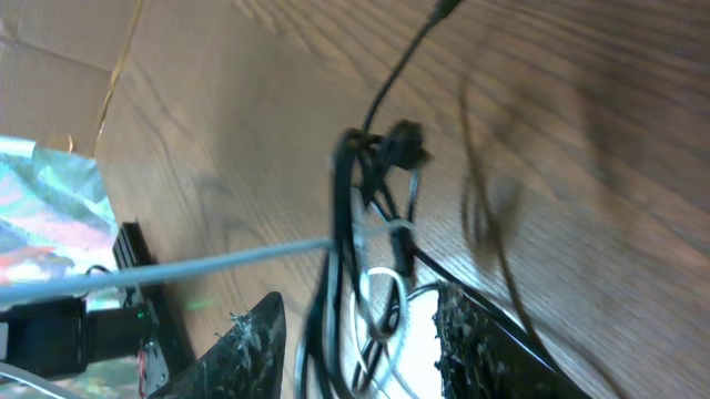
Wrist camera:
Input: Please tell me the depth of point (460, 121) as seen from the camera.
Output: Roughly 25 centimeters
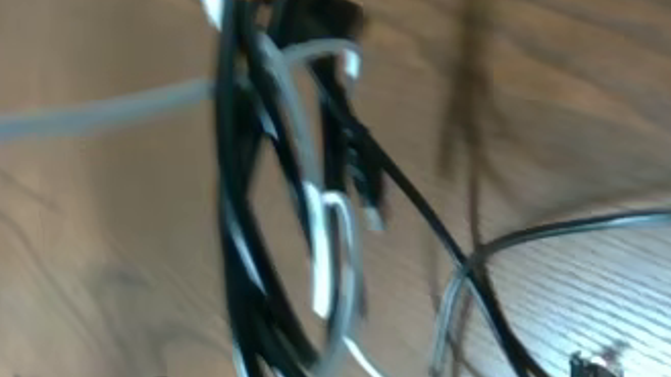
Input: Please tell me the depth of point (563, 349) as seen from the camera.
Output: Roughly 23 centimeters
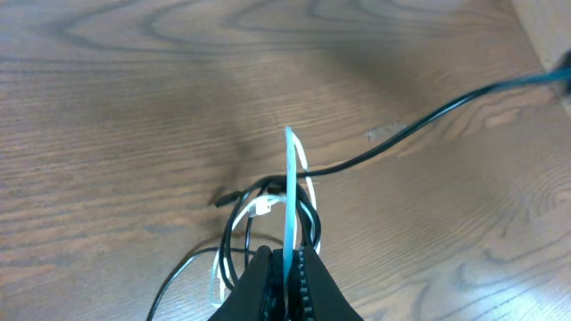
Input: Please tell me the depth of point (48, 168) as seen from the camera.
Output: Roughly 28 centimeters
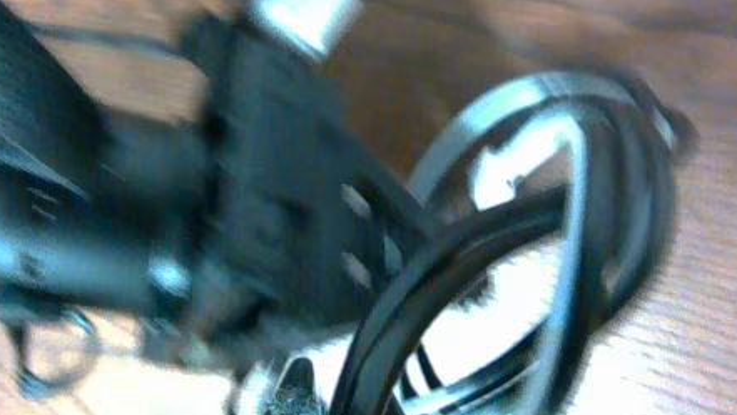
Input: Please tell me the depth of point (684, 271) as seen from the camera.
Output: Roughly 20 centimeters
